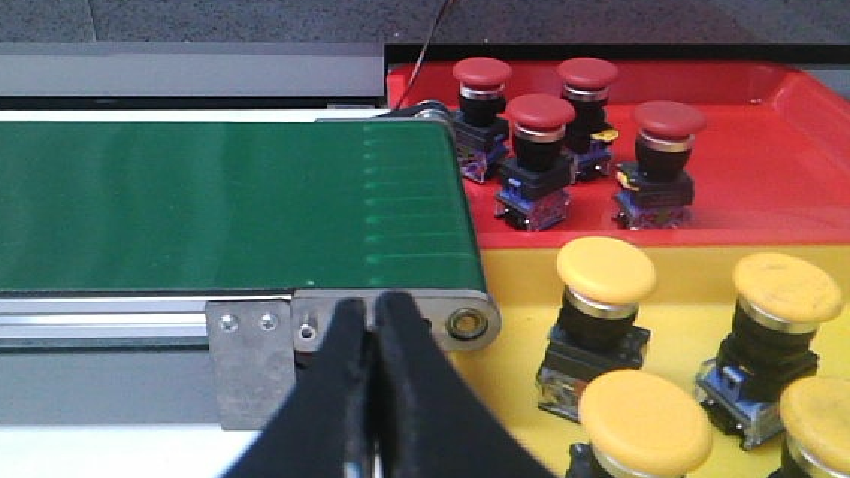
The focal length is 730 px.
Before I do anything, I need to know how wide the yellow button at (x=602, y=268) is. approx. 3.6cm
What's the camera depth reading for the yellow button at (x=602, y=268)? approx. 28.5cm
Which is more close to camera, the red tray at (x=768, y=166) or the yellow-capped button at (x=788, y=289)? the yellow-capped button
Measure the straight-line distance from the red tray at (x=768, y=166) to the yellow-capped button at (x=788, y=289). approx. 26.2cm
